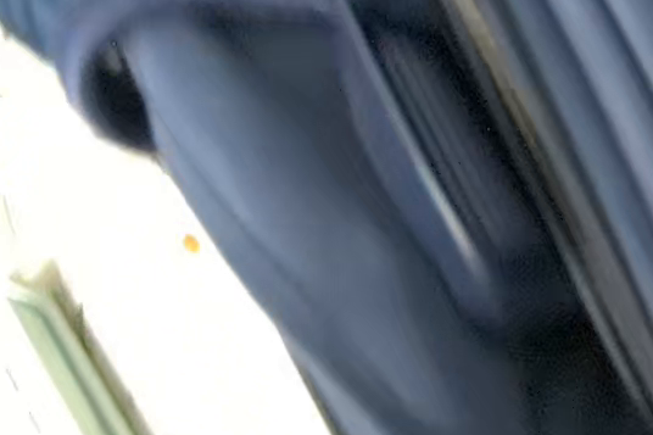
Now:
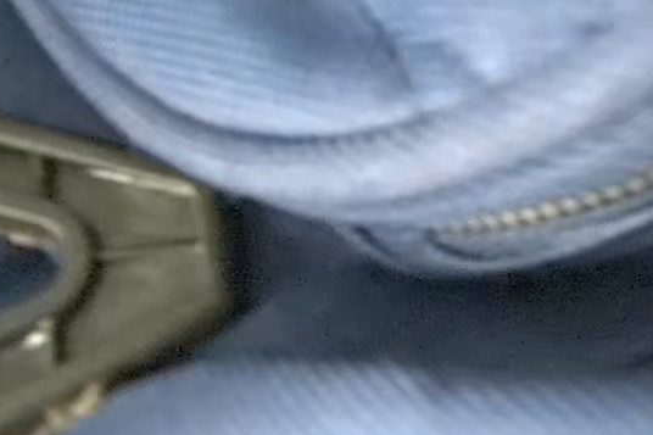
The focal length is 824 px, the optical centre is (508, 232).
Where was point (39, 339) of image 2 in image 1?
moved
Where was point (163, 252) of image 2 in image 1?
moved
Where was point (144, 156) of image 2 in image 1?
moved
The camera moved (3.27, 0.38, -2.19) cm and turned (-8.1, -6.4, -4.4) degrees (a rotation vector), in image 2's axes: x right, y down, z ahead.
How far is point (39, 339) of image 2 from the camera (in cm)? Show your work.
Same point in image 1: it moved, so can't triangulate
Estimated depth ~ 7.1 cm
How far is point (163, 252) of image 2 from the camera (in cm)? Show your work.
Same point in image 1: it moved, so can't triangulate
Estimated depth ~ 7.5 cm
